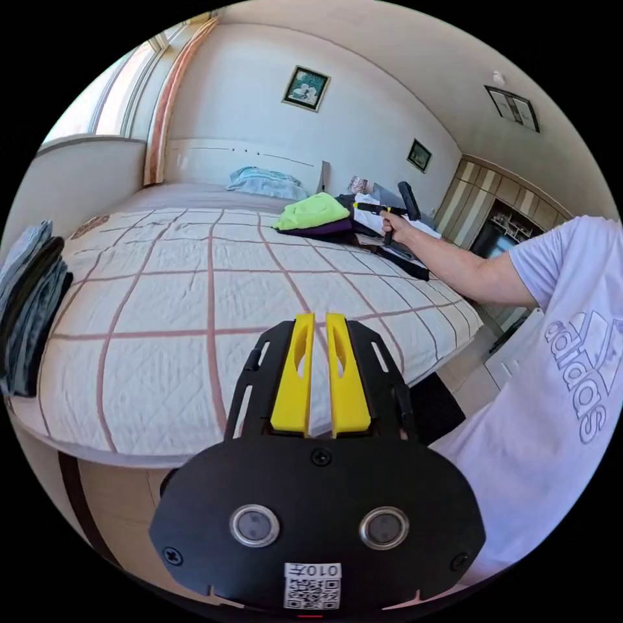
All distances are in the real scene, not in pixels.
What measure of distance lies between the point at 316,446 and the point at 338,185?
9.102 feet

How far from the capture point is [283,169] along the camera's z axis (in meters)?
1.687

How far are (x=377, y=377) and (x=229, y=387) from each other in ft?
0.686

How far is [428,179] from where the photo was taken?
2406mm

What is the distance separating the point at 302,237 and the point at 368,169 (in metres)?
2.396

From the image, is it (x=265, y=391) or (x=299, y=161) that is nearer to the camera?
(x=265, y=391)

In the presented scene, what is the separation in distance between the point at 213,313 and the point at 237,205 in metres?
0.961

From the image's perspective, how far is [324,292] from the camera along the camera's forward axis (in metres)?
0.444

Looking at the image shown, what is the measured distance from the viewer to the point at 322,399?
0.258 meters

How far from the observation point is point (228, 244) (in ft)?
1.605

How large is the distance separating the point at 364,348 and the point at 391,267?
0.806 m

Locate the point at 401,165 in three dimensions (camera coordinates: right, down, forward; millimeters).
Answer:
(1428, -2466, 2116)

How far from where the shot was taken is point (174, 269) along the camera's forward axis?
34.2 cm

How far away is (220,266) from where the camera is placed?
39.8cm

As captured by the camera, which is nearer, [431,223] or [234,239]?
[234,239]

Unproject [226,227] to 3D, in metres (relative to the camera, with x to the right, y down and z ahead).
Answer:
(-0.330, -0.343, 0.595)

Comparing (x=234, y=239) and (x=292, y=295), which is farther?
(x=234, y=239)

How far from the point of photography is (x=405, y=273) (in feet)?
2.608

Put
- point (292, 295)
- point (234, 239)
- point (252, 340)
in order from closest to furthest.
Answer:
1. point (252, 340)
2. point (292, 295)
3. point (234, 239)

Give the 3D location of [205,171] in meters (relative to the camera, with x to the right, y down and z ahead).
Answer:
(-1.153, -1.555, 1.343)

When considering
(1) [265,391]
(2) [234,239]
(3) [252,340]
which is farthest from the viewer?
(2) [234,239]

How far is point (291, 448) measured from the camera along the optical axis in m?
0.049

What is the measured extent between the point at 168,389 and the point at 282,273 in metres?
0.356
